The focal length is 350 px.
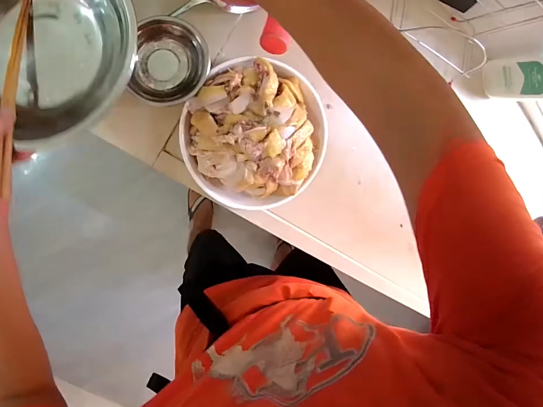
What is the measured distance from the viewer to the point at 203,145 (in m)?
0.473

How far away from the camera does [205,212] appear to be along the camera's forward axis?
4.245 ft

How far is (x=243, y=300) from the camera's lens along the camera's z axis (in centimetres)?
49.0

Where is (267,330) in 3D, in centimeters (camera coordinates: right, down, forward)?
(0.2, 14.6, 38.5)

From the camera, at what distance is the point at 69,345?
1414 mm

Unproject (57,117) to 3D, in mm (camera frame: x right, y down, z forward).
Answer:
(-241, -96, 329)

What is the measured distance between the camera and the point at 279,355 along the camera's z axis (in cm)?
33.0

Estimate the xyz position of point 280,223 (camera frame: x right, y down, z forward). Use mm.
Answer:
(16, 33, 591)

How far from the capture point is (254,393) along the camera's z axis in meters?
0.267

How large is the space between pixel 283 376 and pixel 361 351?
0.076 meters

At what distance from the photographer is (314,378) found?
0.264 m

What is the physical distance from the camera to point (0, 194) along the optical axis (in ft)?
0.796

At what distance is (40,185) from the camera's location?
44.93 inches

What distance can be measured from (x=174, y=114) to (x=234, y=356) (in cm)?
35.3
